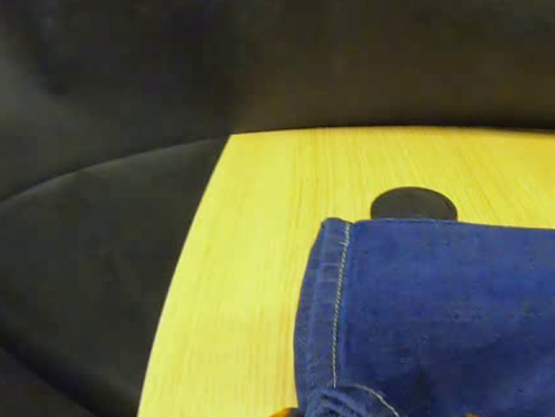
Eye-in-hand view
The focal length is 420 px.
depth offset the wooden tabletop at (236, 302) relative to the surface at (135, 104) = -4.3 in
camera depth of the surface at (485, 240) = 9.1 in
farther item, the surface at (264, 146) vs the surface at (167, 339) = The surface at (264, 146)
